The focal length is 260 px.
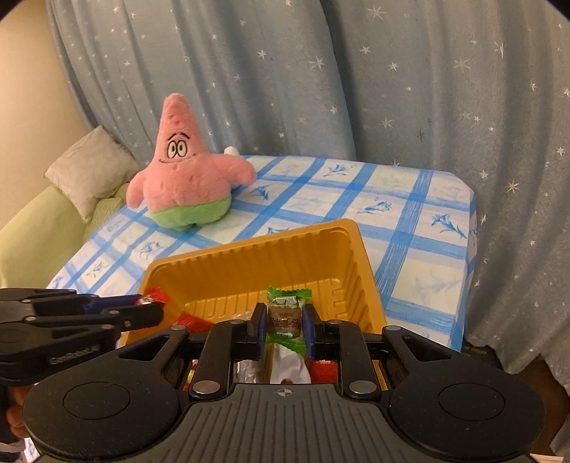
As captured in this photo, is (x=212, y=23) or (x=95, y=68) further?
(x=95, y=68)

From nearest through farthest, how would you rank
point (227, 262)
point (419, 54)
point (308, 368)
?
point (308, 368)
point (227, 262)
point (419, 54)

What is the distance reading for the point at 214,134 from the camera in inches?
30.35

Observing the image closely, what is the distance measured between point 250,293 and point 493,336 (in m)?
0.932

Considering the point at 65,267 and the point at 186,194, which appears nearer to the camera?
the point at 186,194

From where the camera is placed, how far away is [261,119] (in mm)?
722

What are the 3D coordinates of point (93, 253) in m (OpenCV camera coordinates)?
(-0.473, 0.018, 0.538)

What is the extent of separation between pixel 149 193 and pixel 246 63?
0.464 m

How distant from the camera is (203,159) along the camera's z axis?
1.398 feet

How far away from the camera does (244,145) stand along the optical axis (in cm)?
76.7

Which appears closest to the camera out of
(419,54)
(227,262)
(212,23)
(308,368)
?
(308,368)

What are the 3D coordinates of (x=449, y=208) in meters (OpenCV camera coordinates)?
(0.262, -0.060, 0.364)

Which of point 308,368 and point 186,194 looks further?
point 186,194

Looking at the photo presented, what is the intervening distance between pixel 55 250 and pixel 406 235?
1516 mm

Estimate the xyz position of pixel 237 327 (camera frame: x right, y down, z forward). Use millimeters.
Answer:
(-18, 31, 97)

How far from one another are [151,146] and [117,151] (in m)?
0.261

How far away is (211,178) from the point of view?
1.392 ft

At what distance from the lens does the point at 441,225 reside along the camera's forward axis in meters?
0.341

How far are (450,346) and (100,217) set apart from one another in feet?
4.098

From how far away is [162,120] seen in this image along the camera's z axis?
0.397 metres

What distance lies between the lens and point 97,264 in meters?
0.496

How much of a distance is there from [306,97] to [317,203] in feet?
0.775

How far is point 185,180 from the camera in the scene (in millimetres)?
403
